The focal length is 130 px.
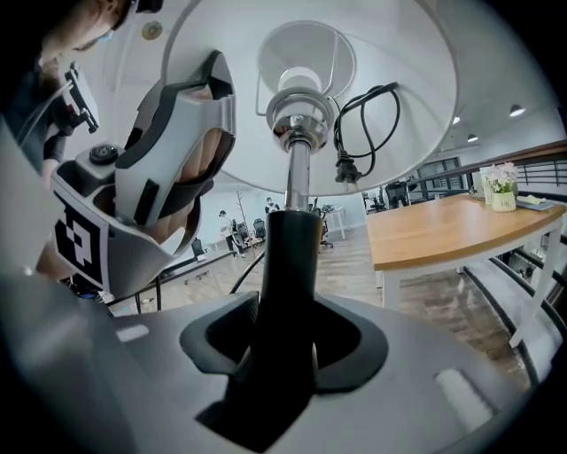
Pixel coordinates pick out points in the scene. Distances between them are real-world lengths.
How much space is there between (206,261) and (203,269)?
9.4 cm

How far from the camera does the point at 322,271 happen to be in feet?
6.23

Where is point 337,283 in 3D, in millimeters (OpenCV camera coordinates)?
(640, 686, 1505)

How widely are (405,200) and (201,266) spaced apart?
3.62 metres

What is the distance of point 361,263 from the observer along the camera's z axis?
1749 mm

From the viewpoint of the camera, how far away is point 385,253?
359mm

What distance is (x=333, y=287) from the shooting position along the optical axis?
4.748ft

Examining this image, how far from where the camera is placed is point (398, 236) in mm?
443

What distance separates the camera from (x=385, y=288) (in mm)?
324

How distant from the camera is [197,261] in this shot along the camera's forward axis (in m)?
1.12

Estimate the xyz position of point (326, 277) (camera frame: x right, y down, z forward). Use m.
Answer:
(0.567, 0.691, 1.710)

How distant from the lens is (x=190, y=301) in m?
1.84

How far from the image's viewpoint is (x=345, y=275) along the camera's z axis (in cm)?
161.2

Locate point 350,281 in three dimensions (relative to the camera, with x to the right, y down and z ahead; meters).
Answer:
(0.790, 0.654, 1.452)
